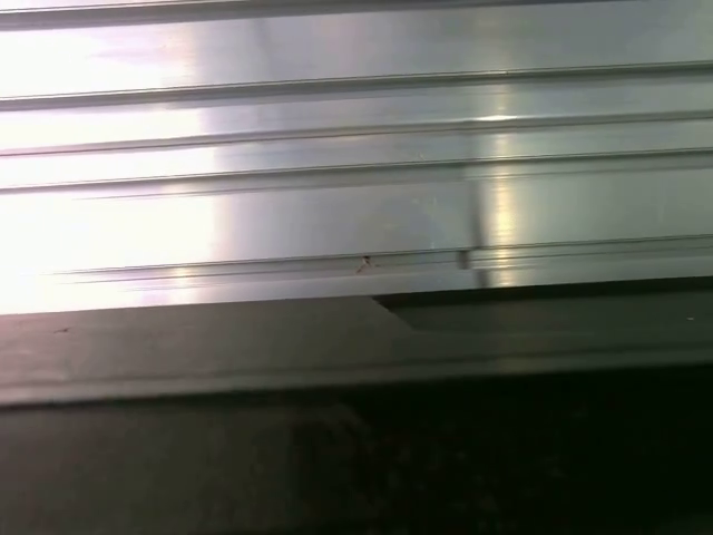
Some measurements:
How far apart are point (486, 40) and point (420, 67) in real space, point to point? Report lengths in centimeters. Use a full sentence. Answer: The segment joining point (486, 40) and point (420, 67) has a length of 3.3 centimeters.
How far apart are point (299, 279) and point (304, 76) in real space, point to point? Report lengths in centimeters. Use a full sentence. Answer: The straight-line distance between point (299, 279) and point (304, 76) is 9.2 centimeters.
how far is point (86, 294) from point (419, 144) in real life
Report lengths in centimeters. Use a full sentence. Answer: Going straight from point (419, 144) to point (86, 294) covers 17.3 centimeters.
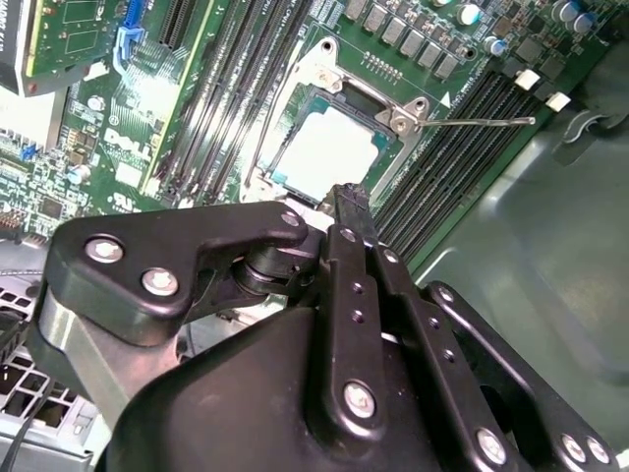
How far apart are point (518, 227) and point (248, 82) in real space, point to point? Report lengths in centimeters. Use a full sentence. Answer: The segment joining point (518, 227) and point (248, 82) has a length of 15.5 centimeters.
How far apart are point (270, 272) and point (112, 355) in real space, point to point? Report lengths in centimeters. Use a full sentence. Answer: The straight-line distance between point (270, 272) and point (112, 355) is 5.1 centimeters.
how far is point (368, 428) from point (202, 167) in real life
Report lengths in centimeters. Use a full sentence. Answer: Going straight from point (202, 167) to point (368, 428) covers 18.6 centimeters.
